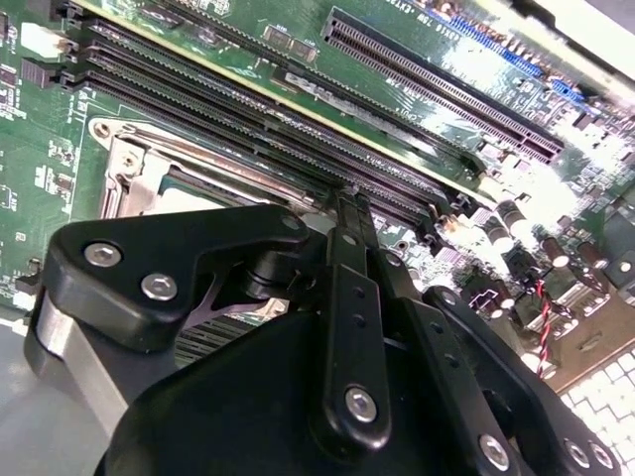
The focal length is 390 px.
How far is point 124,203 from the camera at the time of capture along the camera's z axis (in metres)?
0.155

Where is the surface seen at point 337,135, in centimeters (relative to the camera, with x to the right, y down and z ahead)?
(0.8, -3.6, 13.9)

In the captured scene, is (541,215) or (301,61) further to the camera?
(541,215)

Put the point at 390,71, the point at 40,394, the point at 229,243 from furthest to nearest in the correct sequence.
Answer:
1. the point at 40,394
2. the point at 390,71
3. the point at 229,243

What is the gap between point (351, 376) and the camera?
0.067 m

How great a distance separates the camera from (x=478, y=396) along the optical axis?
0.077 metres

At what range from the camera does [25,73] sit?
0.115 metres

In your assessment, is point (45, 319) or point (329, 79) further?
point (329, 79)

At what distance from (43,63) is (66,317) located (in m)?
0.087

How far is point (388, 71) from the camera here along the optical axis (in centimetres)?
12.3

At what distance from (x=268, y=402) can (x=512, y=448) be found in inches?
1.73

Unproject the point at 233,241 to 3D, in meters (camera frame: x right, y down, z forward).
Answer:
(-0.020, 0.001, 0.095)

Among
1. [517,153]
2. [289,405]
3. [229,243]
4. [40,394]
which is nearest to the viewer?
[289,405]

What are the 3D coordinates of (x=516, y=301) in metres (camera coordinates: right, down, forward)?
(0.095, 0.031, 0.185)

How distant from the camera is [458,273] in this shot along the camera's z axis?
0.178 m

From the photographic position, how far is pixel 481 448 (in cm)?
6.3

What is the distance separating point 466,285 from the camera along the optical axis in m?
0.180

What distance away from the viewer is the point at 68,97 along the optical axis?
136 millimetres

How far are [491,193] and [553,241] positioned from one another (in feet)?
0.179

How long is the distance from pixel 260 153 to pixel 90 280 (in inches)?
3.49

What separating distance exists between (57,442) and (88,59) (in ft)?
0.523

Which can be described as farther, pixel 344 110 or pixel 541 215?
pixel 541 215

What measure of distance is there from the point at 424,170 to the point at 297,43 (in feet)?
0.195
